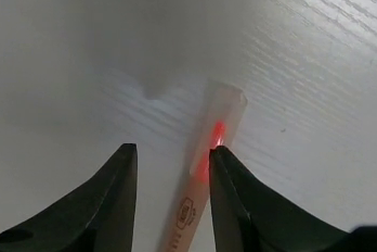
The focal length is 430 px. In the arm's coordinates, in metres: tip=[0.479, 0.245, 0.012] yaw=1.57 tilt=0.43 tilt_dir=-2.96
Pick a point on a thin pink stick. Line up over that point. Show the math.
Thin pink stick: at (192, 232)
Spot straight below the gripper: (177, 113)
Offset right in the picture ≈ 0.006 m
Offset up in the picture ≈ -0.064 m
Picture right, in the arm's axes = (cos(yaw), sin(yaw)) = (cos(1.57), sin(1.57)) = (0.001, 1.000)
Picture up, in the arm's axes = (-sin(yaw), cos(yaw)) = (-1.000, 0.001)
Move = offset right × picture right + offset up × picture up = 0.006 × (0.001, 1.000) + (-0.064) × (-1.000, 0.001) = (0.064, 0.006) m
Target = tip + move = (0.479, 0.245) + (0.064, 0.006) = (0.543, 0.251) m
Length of the move = √(0.064² + 0.006²) = 0.064 m
Lined up before moving (within 0.02 m)? 0.064 ≥ 0.02, so no
